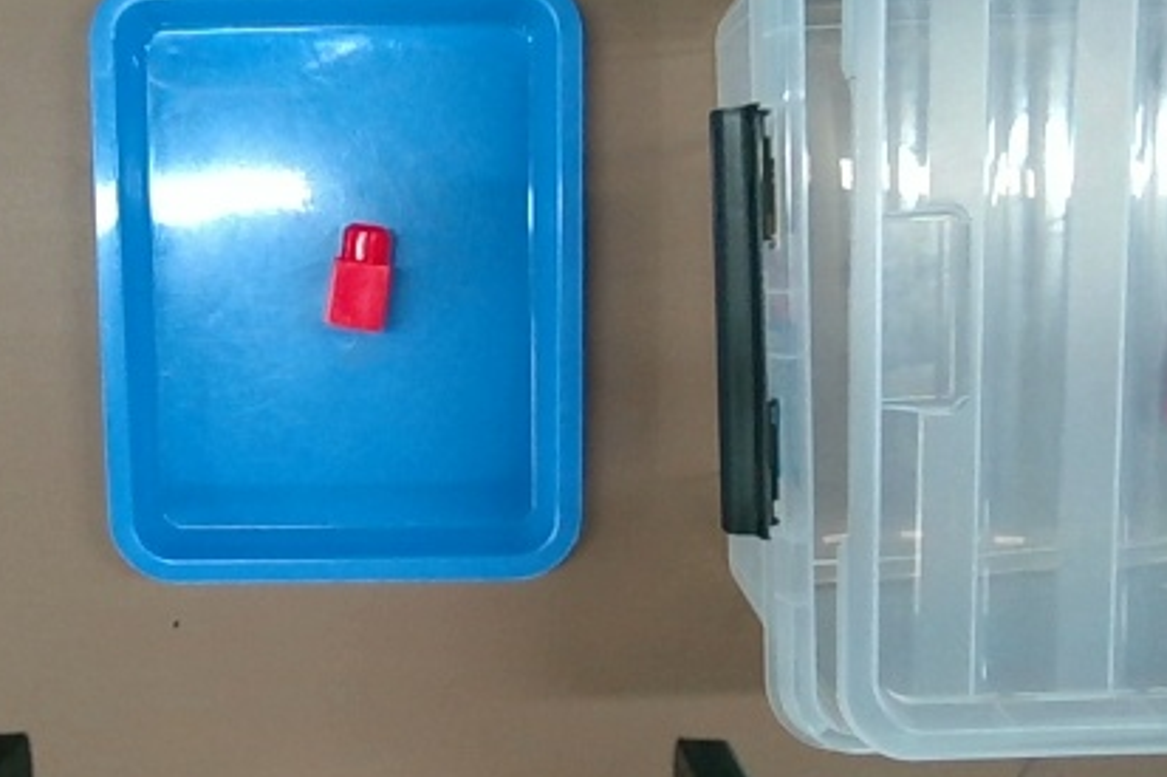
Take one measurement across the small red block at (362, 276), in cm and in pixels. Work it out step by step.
Physical size: about 5.7 cm
Opposite edges: (355, 328), (370, 224)
Apparent size = sqrt((370 - 355)^2 + (328 - 224)^2) = 105 px
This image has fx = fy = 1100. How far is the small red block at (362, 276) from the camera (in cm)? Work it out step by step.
Depth = focal length * physical size / apparent size = 1100 * 5.7 / 105 = 59.7 cm
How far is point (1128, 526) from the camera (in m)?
0.496
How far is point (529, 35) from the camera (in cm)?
60.0
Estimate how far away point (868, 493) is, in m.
0.456
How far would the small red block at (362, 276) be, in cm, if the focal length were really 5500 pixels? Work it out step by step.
Depth = focal length * physical size / apparent size = 5500 * 5.7 / 105 = 298.6 cm
